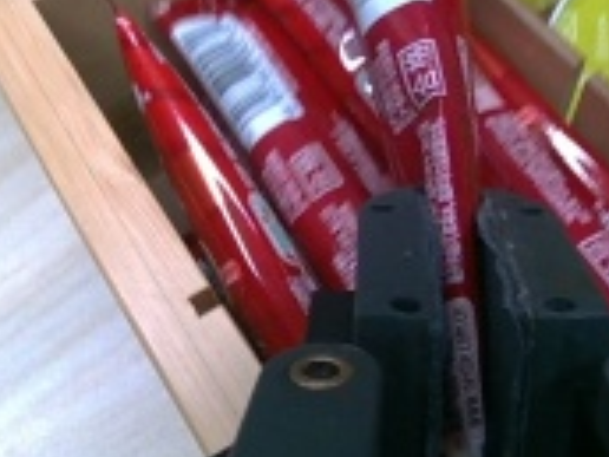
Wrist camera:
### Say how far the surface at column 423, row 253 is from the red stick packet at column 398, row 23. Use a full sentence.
Going straight from the surface at column 423, row 253 to the red stick packet at column 398, row 23 covers 1.4 inches.

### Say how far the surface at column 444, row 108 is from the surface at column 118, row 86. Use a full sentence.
Going straight from the surface at column 444, row 108 to the surface at column 118, row 86 covers 3.1 inches.

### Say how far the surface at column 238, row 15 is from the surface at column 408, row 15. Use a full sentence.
Going straight from the surface at column 238, row 15 to the surface at column 408, row 15 covers 2.1 inches.

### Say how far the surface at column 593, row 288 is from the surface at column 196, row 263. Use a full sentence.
Going straight from the surface at column 593, row 288 to the surface at column 196, row 263 covers 2.3 inches.

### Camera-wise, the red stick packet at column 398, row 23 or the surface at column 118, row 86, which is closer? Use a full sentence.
Of the red stick packet at column 398, row 23 and the surface at column 118, row 86, the lower depth value goes to the red stick packet at column 398, row 23.

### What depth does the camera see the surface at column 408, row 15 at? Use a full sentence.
Looking through the camera, the surface at column 408, row 15 is about 4.0 inches away.

